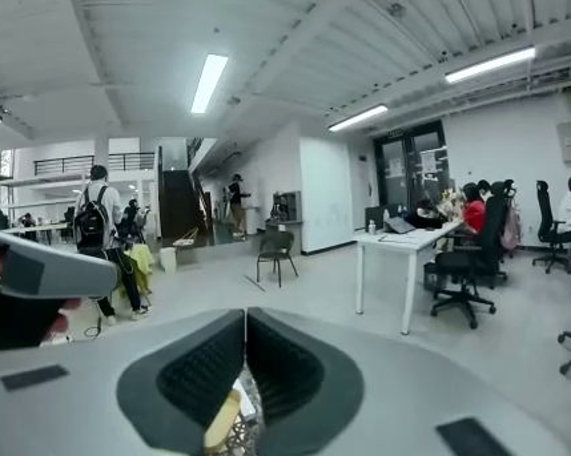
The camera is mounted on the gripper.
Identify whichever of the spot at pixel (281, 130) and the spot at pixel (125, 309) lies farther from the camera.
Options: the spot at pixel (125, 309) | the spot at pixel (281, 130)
the spot at pixel (281, 130)

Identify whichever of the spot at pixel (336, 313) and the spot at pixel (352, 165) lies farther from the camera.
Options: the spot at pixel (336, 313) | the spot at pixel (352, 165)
the spot at pixel (352, 165)

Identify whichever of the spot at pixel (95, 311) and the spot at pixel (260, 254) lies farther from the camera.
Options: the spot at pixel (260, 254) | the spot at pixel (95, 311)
the spot at pixel (260, 254)

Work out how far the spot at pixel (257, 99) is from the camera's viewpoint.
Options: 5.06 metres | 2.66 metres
2.66 metres

